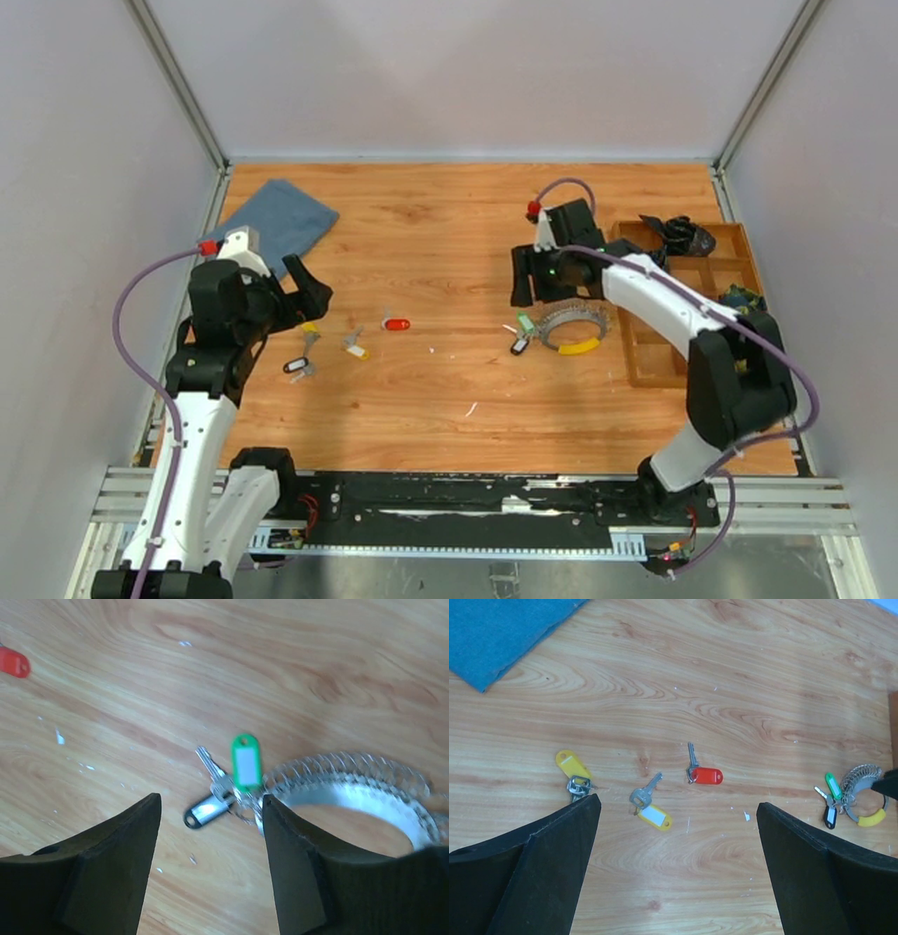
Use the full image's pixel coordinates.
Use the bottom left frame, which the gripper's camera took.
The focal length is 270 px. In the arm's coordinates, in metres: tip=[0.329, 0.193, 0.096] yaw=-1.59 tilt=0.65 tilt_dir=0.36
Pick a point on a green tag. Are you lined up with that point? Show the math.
Green tag: at (245, 761)
Where the gripper would land if it went straight down: (239, 765)
Offset right in the picture ≈ 0.004 m
Offset up in the picture ≈ 0.003 m
Picture right, in the arm's axes = (cos(yaw), sin(yaw)) = (cos(-1.59), sin(-1.59)) = (-0.019, -1.000)
Picture up, in the arm's axes = (-sin(yaw), cos(yaw)) = (1.000, -0.019)
Move = offset right · picture right + offset up · picture up = 0.004 · (-0.019, -1.000) + 0.003 · (1.000, -0.019) = (0.003, -0.004) m
New position = tip + move = (0.329, 0.193) + (0.003, -0.004) = (0.332, 0.189) m
Length of the move = √(0.003² + (-0.004)²) = 0.005 m
Lined up (within 0.02 m)? 0.005 < 0.02, so yes
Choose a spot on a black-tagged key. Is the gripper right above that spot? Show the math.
Black-tagged key: at (203, 812)
Where the gripper would land if it went straight down: (239, 765)
Offset right in the picture ≈ -0.031 m
Offset up in the picture ≈ -0.045 m
Picture right, in the arm's axes = (cos(yaw), sin(yaw)) = (cos(-1.59), sin(-1.59)) = (-0.019, -1.000)
Picture up, in the arm's axes = (-sin(yaw), cos(yaw)) = (1.000, -0.019)
Move = offset right · picture right + offset up · picture up = -0.031 · (-0.019, -1.000) + (-0.045) · (1.000, -0.019) = (-0.044, 0.032) m
New position = tip + move = (0.329, 0.193) + (-0.044, 0.032) = (0.285, 0.225) m
Length of the move = √((-0.044)² + 0.032²) = 0.054 m
Lined up (within 0.02 m)? 0.054 ≥ 0.02, so no
